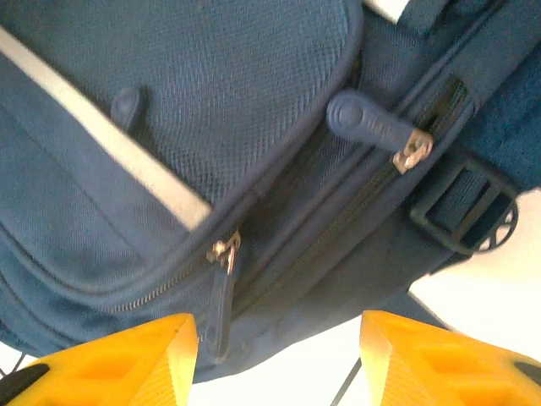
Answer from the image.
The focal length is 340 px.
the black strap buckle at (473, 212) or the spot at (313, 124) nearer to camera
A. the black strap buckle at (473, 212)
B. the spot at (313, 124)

B

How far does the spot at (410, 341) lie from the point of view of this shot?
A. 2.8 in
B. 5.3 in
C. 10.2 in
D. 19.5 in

A

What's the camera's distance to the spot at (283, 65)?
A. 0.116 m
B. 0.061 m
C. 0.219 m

A

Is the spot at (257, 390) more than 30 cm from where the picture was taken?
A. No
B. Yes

A

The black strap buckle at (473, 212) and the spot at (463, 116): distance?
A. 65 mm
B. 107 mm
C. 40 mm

C

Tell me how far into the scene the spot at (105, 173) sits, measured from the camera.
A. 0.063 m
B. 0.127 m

B

